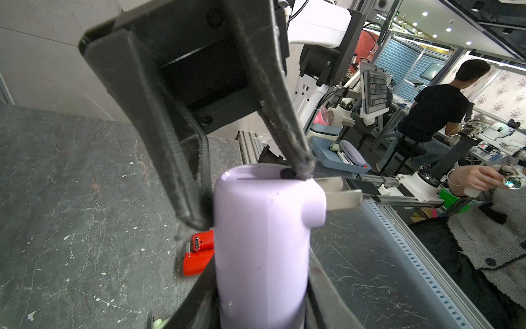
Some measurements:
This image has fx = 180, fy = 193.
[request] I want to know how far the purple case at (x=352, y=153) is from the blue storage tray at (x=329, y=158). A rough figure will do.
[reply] 165 millimeters
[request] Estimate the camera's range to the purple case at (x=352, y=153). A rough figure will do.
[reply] 856 millimeters
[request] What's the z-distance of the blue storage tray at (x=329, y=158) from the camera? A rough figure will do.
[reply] 769 millimeters
